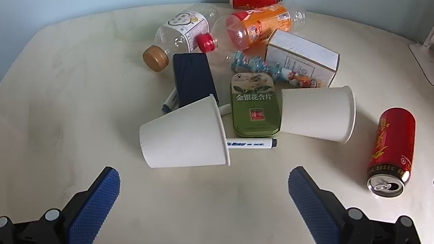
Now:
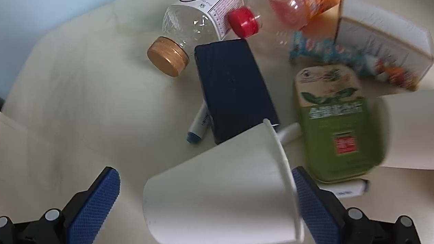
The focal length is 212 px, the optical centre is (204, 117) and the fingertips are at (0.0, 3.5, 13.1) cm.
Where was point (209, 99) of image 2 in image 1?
[178, 86]
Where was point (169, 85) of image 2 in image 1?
[154, 77]
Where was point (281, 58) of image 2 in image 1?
[226, 67]
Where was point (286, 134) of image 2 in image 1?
[223, 109]
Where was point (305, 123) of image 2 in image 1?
[233, 102]
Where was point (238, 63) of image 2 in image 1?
[199, 67]
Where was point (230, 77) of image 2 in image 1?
[193, 73]
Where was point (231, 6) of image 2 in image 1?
[200, 31]
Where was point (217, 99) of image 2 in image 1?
[183, 87]
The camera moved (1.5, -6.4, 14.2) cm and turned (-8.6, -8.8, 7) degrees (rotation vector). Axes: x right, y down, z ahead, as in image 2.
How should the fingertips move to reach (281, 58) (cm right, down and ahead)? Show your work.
Same point in image 1: (226, 67)
Lens distortion: too large to triangulate
Depth ≈ 19.4 cm
Right of the camera ≈ 7.6 cm
Down from the camera ≈ -5.9 cm
From the fingertips = (right, down, depth) − fingertips = (7.6, -5.9, 19.4) − (0.0, 3.5, 13.1) = (7.6, -9.4, 6.3) cm
Is that point where the fingertips would close? no
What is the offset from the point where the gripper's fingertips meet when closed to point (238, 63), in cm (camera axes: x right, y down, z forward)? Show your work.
Same point in image 1: (199, 67)
Lens distortion: too large to triangulate
Depth ≈ 16.9 cm
Right of the camera ≈ 2.8 cm
Down from the camera ≈ -4.5 cm
From the fingertips = (right, down, depth) − fingertips = (2.8, -4.5, 16.9) − (0.0, 3.5, 13.1) = (2.8, -8.0, 3.8) cm
Is that point where the fingertips would close? no
